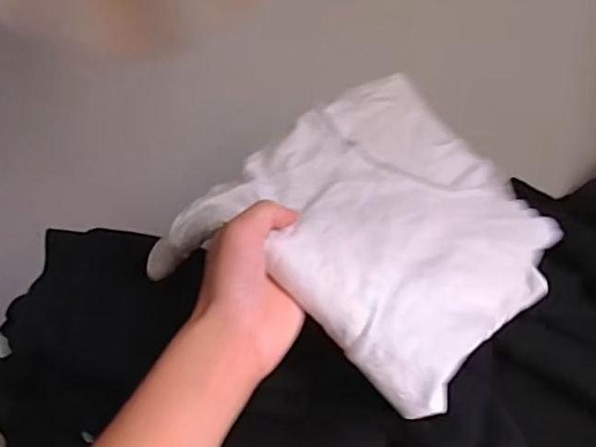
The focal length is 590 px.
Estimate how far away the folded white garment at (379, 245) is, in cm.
49.4
